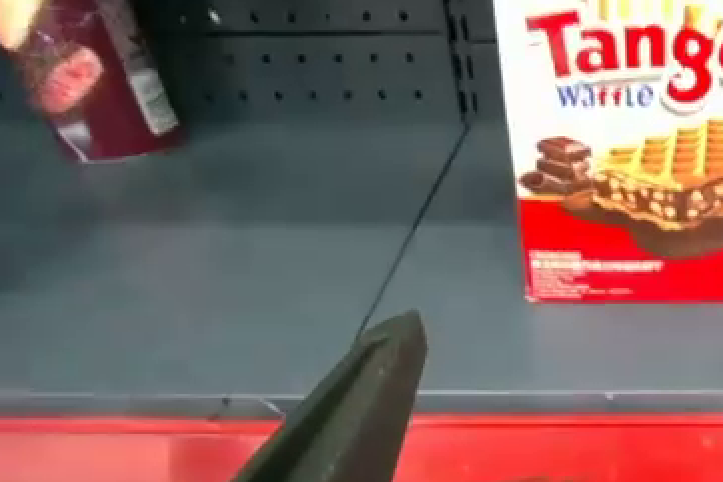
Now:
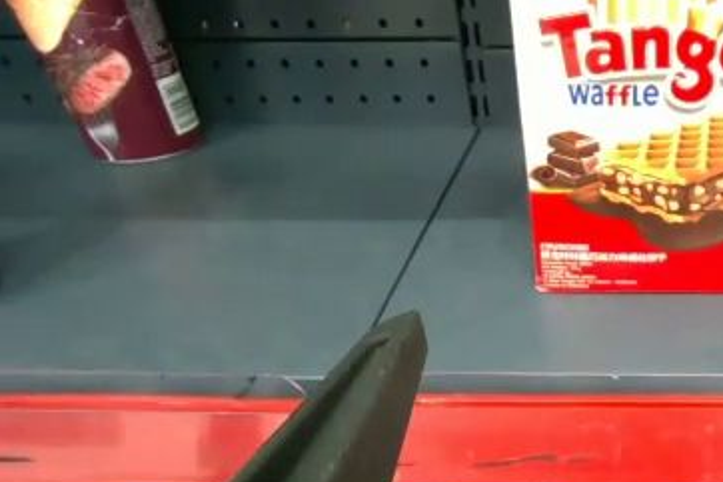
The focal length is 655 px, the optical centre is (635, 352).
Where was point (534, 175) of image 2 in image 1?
[523, 181]
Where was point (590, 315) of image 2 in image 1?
[583, 325]
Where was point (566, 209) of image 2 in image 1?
[557, 216]
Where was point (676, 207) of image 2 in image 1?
[672, 213]
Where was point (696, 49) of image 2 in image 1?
[693, 47]
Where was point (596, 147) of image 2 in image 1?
[587, 151]
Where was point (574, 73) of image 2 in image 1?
[563, 73]
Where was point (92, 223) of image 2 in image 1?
[63, 229]
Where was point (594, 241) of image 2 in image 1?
[586, 249]
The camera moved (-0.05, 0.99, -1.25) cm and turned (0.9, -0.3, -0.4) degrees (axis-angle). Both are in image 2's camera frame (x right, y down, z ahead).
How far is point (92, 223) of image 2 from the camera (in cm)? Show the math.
In image 1: (63, 229)
Lens distortion: small
Corrected for the turn = (63, 229) rotated by (-0.9, 0.3, 0.4) degrees = (71, 236)
Shift in x = 71 - 92 = -21 px
Pixels from centre = 71 - 635 = -564 px
Depth = (focal length * move right - pixels from centre * move ahead) / shift = (655 * (-0.05) - (-564) * (-1.25)) / (-21) = (-32.75 - 705) / (-21) = -737.75 / (-21) = 35.1 cm
